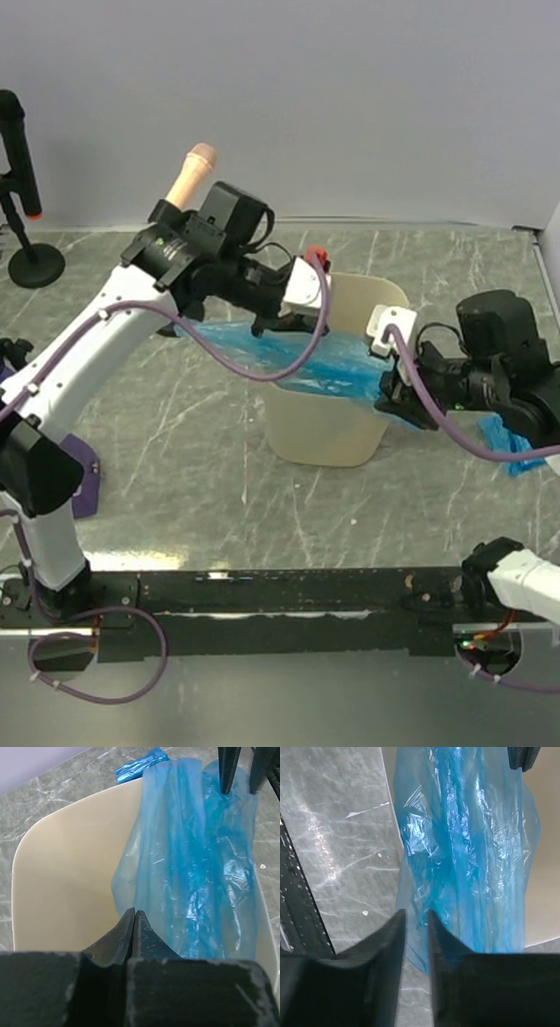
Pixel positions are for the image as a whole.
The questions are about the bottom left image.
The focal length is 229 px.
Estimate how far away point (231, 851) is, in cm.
15.7
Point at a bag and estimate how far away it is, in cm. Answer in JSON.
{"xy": [193, 863], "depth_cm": 15.8}
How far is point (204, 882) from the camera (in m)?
0.154
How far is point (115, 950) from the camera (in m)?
0.083
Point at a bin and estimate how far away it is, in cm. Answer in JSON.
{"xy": [64, 875], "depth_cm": 24.4}
